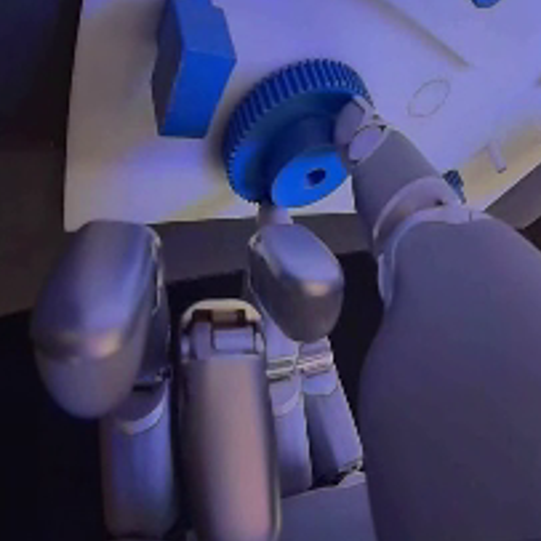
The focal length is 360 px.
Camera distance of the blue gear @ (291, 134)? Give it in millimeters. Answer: about 124 mm
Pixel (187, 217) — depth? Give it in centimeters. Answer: about 17 cm
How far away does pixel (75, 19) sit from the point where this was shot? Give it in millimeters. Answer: about 80 mm
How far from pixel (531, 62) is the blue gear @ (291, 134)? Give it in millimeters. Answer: about 136 mm
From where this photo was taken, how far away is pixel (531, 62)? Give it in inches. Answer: about 6 in
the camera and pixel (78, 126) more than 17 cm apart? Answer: no
